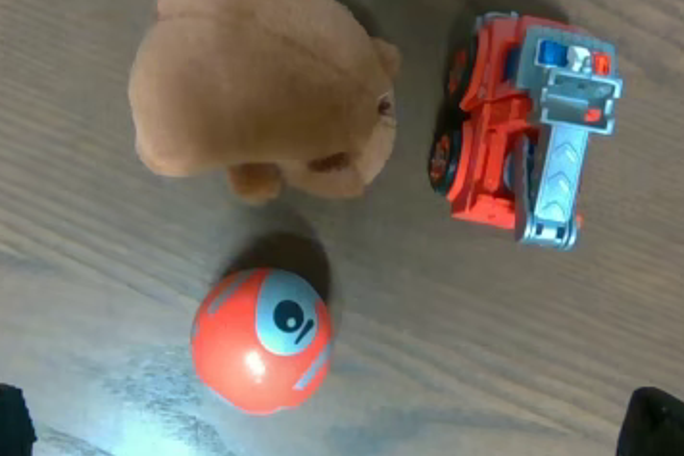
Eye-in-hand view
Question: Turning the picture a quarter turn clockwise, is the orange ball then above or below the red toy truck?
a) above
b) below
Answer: a)

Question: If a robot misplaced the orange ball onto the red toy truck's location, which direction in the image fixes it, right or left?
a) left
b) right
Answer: a)

